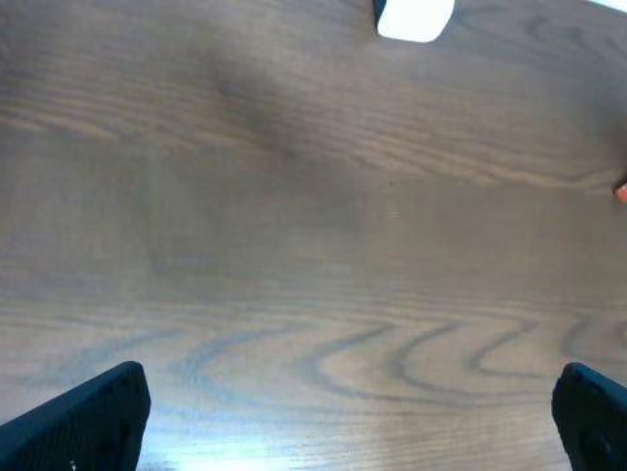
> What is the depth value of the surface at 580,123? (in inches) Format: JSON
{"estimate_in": 23.6}
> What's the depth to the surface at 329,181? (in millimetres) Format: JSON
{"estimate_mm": 478}
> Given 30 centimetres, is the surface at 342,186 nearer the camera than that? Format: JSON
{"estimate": false}
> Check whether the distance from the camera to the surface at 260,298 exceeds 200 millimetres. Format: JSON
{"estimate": true}
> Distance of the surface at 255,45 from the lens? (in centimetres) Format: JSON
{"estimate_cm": 49.5}
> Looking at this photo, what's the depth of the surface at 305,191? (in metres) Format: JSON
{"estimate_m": 0.468}
